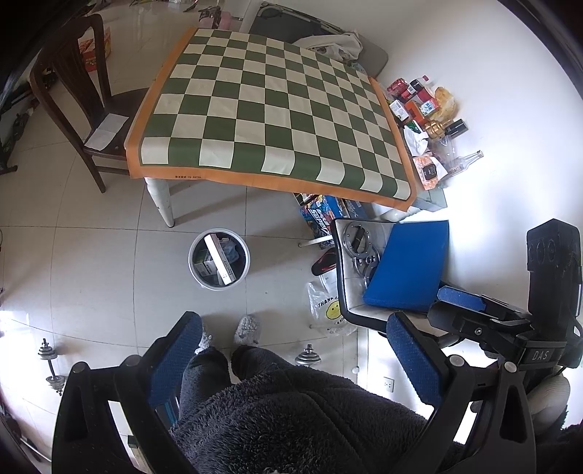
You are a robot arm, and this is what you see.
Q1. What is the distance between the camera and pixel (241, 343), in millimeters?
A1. The estimated depth of pixel (241, 343) from the camera is 968 mm.

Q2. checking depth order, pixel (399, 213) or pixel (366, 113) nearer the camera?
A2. Of pixel (399, 213) and pixel (366, 113), the camera is closer to pixel (366, 113).

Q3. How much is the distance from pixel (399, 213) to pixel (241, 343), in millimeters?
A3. Between pixel (399, 213) and pixel (241, 343), the distance is 994 mm.

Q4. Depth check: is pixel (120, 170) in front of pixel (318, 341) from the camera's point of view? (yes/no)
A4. Yes.

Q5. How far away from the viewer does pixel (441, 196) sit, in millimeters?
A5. Judging by eye, pixel (441, 196) is 805 mm from the camera.

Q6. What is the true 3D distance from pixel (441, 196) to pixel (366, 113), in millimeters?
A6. The straight-line distance between pixel (441, 196) and pixel (366, 113) is 480 mm.

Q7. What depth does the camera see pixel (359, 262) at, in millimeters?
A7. The camera is separated from pixel (359, 262) by 889 mm.

